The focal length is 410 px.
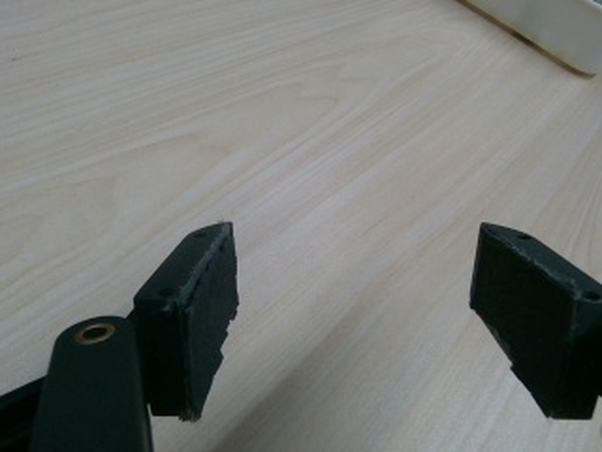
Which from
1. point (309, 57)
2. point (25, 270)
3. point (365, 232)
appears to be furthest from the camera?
point (309, 57)

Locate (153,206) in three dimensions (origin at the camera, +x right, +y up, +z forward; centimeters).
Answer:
(-6.2, 0.8, 17.4)

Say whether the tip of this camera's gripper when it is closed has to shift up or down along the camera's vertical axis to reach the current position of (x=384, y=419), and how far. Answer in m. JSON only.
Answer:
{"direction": "down", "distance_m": 0.060}

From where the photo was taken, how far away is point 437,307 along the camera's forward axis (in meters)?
0.172

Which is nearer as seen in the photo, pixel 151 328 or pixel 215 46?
pixel 151 328

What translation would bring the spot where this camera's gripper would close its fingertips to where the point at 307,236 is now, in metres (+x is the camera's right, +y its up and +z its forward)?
(-0.012, 0.003, 0.068)

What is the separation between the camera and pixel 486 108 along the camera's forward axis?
27.3cm

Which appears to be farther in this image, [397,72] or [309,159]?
[397,72]

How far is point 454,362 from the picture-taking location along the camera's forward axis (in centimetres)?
15.9

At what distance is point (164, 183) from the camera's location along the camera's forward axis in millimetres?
182

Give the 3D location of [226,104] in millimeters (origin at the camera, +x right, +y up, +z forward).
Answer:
(-40, 65, 221)

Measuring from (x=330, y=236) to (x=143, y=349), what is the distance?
12.2 centimetres

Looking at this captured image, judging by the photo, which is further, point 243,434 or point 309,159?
point 309,159

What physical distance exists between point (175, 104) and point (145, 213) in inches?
2.79

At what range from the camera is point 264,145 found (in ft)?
0.684

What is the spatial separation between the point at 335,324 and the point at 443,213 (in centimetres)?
8.8

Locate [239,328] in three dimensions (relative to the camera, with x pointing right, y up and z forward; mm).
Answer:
(-22, -37, 150)

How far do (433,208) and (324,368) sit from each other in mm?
104

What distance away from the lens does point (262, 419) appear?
134mm

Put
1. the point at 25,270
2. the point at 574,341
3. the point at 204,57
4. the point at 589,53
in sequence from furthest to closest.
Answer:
the point at 589,53, the point at 204,57, the point at 25,270, the point at 574,341

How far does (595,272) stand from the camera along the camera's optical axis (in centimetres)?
20.3

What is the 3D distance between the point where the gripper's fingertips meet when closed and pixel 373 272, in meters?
0.067

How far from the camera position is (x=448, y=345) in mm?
163

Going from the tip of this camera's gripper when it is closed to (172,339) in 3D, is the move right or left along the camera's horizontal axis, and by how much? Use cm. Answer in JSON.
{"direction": "left", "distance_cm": 3.6}

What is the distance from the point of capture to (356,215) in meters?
0.194

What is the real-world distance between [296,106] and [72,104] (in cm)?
11.2

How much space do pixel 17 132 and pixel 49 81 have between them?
0.037 metres
